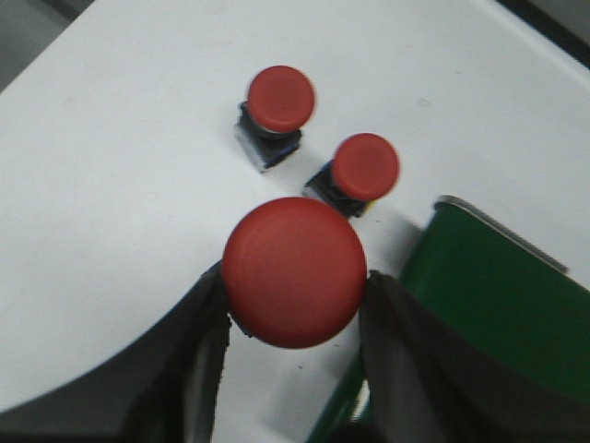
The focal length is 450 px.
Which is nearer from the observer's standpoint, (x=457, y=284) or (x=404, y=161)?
(x=457, y=284)

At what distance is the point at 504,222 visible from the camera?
0.334 metres

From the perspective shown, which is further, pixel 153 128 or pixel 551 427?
pixel 153 128

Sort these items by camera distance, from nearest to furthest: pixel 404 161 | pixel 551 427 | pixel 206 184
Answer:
pixel 551 427, pixel 206 184, pixel 404 161

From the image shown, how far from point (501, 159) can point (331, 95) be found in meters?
0.138

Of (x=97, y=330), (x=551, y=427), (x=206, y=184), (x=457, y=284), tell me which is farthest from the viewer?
(x=206, y=184)

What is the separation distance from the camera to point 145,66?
312 millimetres

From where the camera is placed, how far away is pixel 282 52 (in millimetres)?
334

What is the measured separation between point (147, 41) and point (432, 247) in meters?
0.235

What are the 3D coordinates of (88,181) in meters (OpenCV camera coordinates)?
(-0.132, -0.012, 0.289)

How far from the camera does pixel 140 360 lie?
0.078m

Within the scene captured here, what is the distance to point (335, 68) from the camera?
1.112 ft

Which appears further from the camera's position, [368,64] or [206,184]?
[368,64]

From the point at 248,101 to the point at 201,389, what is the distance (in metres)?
0.174

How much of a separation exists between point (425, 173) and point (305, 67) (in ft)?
0.385

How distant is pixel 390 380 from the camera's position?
0.329 feet

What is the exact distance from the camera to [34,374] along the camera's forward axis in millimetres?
260

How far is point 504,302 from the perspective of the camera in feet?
0.804

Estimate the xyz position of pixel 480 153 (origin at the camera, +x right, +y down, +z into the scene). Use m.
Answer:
(0.140, -0.036, 0.343)

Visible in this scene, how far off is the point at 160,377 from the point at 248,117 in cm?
21.4

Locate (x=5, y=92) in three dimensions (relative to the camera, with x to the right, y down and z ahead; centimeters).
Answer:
(-18.5, -6.9, 29.2)

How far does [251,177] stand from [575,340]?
0.700ft

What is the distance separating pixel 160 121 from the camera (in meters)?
0.306
